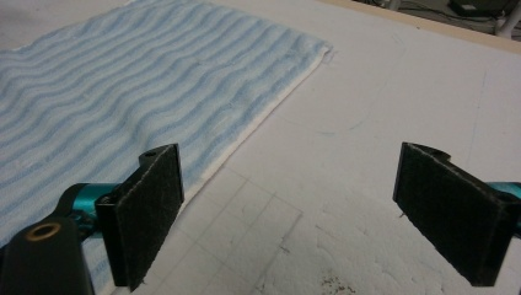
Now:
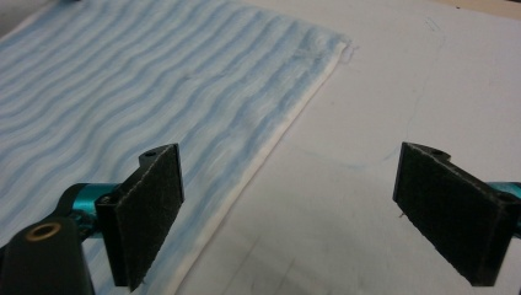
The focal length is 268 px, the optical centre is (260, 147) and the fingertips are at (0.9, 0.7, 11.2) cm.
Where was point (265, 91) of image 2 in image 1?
[261, 78]
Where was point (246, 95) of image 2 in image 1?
[246, 79]
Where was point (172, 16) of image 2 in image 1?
[188, 21]
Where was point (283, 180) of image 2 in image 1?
[271, 140]
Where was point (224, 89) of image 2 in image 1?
[228, 74]
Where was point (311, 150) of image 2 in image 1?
[295, 121]
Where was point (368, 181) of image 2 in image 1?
[336, 143]
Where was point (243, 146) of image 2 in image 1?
[242, 115]
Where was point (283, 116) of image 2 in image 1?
[274, 96]
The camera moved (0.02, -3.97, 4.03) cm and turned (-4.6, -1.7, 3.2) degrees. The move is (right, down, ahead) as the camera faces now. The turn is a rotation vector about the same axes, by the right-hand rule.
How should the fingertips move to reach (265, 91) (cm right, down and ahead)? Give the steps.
Same point in image 1: (261, 78)
Lens distortion: small
Corrected for the turn = (261, 78) rotated by (4.6, 1.7, -3.2) degrees = (265, 54)
Disparity in y = 54 - 91 = -37 px
Pixels from centre = 54 - 147 = -93 px
Depth = (focal length * move down - pixels from centre * move ahead) / disparity = (268 * (-3.97) - (-93) * 4.03) / (-37) = (-1063.96 - (-374.79)) / (-37) = -689.17 / (-37) = 18.6 cm
Right of the camera = (x - centre x) * depth / focal length = (265 - 260) * 18.6 / 268 = 0.3 cm
Down from the camera = (y - centre y) * depth / focal length = (91 - 147) * 18.6 / 268 = -3.9 cm
From the fingertips = (right, down, depth) - fingertips = (0.3, -3.9, 18.6) - (0.9, 0.7, 11.2) = (-0.6, -4.6, 7.4) cm
Would closing now pinch that exact spot? no
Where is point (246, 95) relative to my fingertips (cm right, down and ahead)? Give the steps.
Same point in image 1: (246, 79)
Lens distortion: small
Corrected for the turn = (246, 79) rotated by (4.6, 1.7, -3.2) degrees = (249, 56)
Disparity in y = 56 - 95 = -39 px
Pixels from centre = 56 - 147 = -91 px
Depth = (focal length * move down - pixels from centre * move ahead) / disparity = (268 * (-3.97) - (-91) * 4.03) / (-39) = (-1063.96 - (-366.73)) / (-39) = -697.23 / (-39) = 17.9 cm
Right of the camera = (x - centre x) * depth / focal length = (246 - 260) * 17.9 / 268 = -0.9 cm
Down from the camera = (y - centre y) * depth / focal length = (95 - 147) * 17.9 / 268 = -3.5 cm
From the fingertips = (right, down, depth) - fingertips = (-0.9, -3.5, 17.9) - (0.9, 0.7, 11.2) = (-1.8, -4.2, 6.7) cm
Would closing now pinch that exact spot? no
